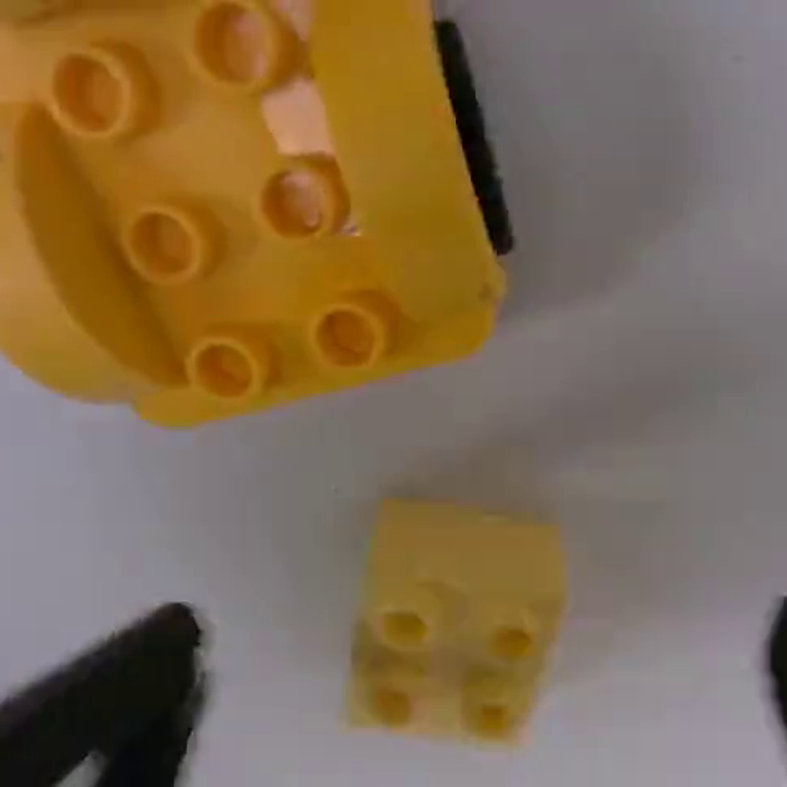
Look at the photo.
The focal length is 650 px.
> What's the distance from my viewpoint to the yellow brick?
0.098 m
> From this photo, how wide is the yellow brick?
0.031 m
